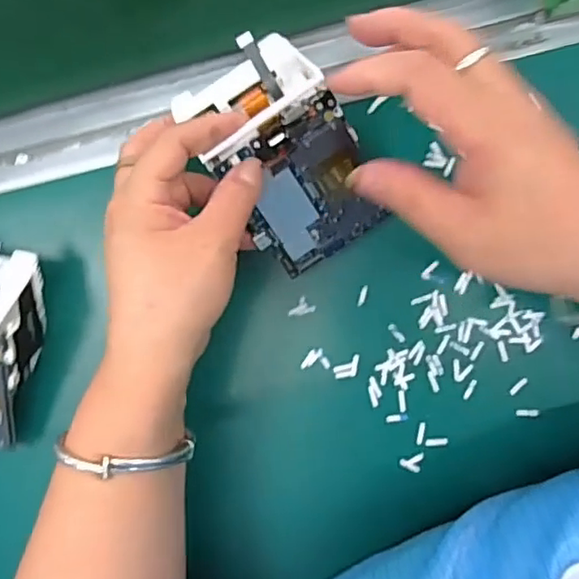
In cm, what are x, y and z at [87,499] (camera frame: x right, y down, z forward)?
(-8.9, 9.1, 28.1)

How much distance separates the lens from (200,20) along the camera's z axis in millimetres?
373

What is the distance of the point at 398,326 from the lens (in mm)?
354

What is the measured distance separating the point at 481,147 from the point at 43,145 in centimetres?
28.5

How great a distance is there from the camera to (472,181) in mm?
233

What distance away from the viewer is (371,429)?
358 mm

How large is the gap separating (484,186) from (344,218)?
0.110 meters

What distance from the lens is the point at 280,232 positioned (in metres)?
0.327

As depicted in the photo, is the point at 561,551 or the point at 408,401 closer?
the point at 561,551

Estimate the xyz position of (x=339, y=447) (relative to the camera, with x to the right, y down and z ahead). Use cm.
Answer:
(2.8, 8.8, 36.2)

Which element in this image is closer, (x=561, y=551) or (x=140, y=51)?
(x=561, y=551)

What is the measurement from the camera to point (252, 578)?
36.9 cm

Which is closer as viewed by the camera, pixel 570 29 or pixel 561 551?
pixel 561 551

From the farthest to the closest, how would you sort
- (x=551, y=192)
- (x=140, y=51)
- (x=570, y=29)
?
(x=140, y=51) → (x=570, y=29) → (x=551, y=192)

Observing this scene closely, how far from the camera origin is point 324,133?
12.16 inches

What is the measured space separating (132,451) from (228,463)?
0.108 meters

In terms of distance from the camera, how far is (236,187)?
293 millimetres

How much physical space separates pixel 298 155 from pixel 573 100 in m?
0.162

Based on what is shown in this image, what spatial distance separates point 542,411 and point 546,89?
179 millimetres

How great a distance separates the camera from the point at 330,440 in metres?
0.362

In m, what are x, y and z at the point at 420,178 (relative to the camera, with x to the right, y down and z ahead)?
(0.053, -0.046, 0.246)

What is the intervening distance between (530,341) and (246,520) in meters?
0.192

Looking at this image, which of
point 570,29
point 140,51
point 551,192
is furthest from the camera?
point 140,51
